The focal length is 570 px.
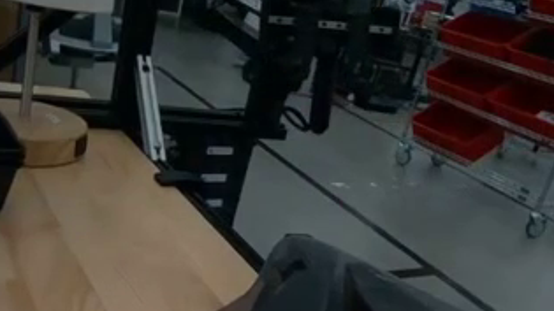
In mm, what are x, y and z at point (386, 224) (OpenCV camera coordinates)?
(559, 352, 2883)

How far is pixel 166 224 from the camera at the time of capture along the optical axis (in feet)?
1.905

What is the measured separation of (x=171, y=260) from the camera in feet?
1.683

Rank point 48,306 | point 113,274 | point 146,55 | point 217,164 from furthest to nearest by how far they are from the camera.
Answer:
1. point 217,164
2. point 146,55
3. point 113,274
4. point 48,306

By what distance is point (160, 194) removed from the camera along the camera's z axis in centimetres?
65.0

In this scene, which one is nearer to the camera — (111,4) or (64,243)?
(64,243)

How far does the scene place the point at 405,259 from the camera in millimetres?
2538

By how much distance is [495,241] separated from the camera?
9.964ft

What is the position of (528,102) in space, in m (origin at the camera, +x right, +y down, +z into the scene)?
(1.313, -0.273, 2.953)

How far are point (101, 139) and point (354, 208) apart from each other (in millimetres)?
2324

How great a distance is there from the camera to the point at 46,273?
447 millimetres

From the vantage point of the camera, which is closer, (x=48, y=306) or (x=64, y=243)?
(x=48, y=306)

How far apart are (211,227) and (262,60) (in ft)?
1.287

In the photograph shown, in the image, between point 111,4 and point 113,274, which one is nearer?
point 113,274

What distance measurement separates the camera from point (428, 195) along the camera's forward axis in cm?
348.8

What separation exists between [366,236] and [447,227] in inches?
24.81

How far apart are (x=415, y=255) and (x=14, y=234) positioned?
2337 mm

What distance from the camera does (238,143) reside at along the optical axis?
934mm

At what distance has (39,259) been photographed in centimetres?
46.3

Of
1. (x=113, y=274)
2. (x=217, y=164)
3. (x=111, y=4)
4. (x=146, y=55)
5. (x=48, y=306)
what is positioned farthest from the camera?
(x=217, y=164)

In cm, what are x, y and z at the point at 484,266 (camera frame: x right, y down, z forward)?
(100.3, 53.5, 268.9)

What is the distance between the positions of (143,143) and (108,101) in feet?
0.387

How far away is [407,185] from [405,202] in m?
0.337
